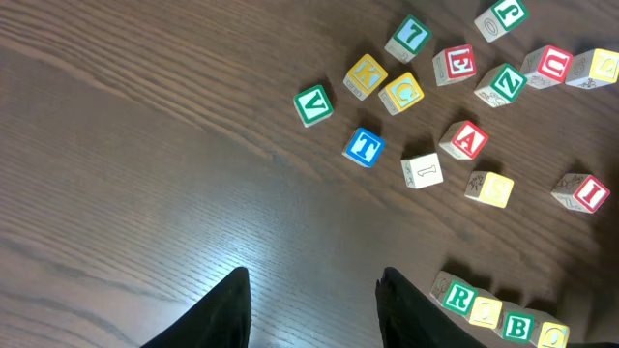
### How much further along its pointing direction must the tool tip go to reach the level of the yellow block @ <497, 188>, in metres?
0.207 m

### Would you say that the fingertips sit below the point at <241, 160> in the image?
yes

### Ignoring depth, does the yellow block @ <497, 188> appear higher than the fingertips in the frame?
yes

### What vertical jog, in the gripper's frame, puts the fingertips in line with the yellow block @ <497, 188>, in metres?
down 0.079 m

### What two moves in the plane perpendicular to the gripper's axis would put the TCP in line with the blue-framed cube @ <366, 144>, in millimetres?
right 53 mm; down 37 mm

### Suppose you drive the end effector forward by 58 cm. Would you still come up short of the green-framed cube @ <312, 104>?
no

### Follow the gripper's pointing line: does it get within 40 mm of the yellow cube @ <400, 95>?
no

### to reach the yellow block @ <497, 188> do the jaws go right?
yes

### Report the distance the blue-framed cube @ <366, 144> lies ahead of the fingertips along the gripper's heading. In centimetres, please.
21.9 cm

